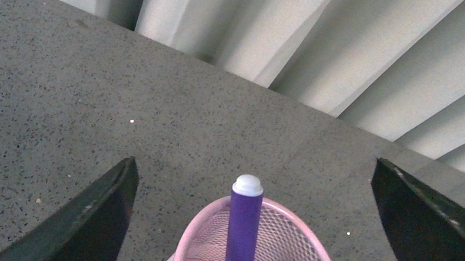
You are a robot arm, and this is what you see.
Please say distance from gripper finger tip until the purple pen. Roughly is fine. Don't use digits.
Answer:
Thirty-five millimetres.
